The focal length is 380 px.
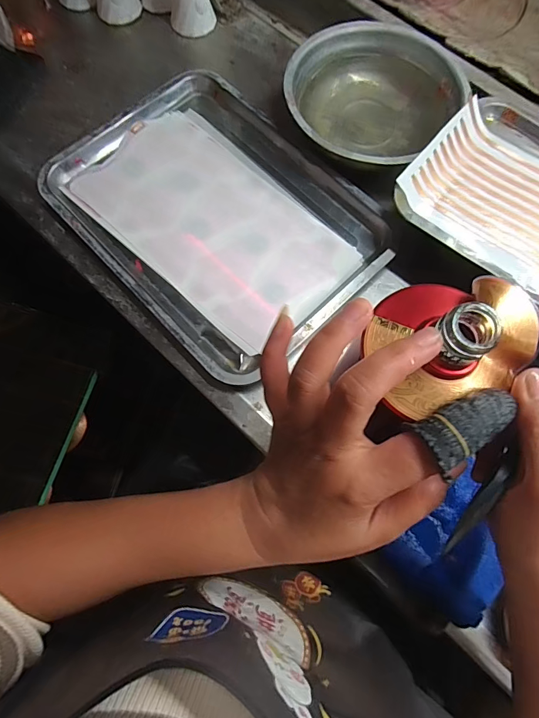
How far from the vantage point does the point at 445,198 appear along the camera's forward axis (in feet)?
1.23

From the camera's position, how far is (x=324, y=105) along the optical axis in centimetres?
45.8

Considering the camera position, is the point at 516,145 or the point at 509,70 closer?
the point at 516,145

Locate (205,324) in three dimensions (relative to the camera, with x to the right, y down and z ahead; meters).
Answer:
(-0.065, -0.035, 0.386)

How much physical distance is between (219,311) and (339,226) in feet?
0.54

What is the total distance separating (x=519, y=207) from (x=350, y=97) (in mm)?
236

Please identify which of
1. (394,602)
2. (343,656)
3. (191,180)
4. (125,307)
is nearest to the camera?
(343,656)

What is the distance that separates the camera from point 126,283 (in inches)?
15.09

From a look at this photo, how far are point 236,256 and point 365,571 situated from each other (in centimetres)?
32.5

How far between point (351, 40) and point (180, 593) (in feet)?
1.90

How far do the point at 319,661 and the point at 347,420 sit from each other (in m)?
0.19

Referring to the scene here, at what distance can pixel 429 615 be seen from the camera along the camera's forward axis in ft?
0.96

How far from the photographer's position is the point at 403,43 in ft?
1.47

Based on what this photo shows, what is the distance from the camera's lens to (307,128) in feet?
1.31

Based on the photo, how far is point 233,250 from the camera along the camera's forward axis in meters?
0.41

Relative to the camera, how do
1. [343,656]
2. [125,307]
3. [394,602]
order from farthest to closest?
[125,307]
[394,602]
[343,656]

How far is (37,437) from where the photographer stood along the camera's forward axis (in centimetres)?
50.7

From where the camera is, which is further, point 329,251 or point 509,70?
point 509,70

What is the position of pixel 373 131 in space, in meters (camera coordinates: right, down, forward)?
(0.126, -0.276, 0.461)

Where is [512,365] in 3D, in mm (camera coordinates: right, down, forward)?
(126, 3, 197)

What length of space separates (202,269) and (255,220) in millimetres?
82

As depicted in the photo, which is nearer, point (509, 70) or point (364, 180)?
point (364, 180)

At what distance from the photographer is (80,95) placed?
495 millimetres
